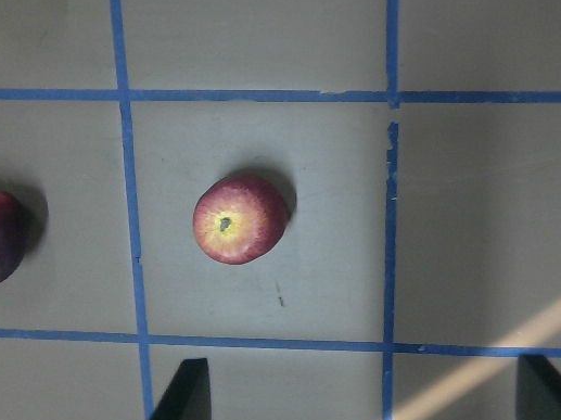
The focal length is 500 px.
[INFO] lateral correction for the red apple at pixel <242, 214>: left
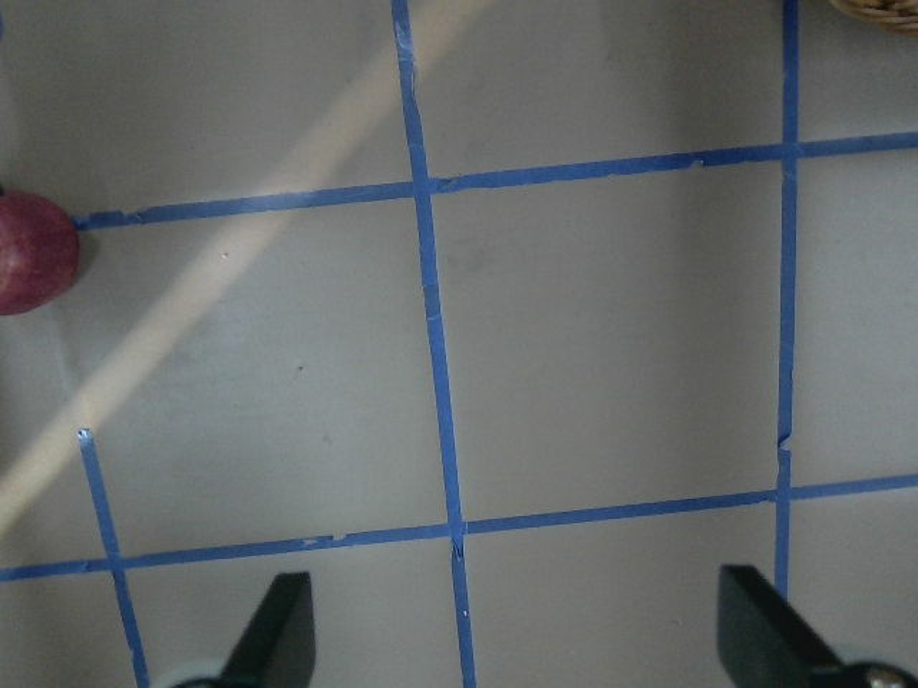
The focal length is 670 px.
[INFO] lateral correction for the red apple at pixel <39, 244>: left
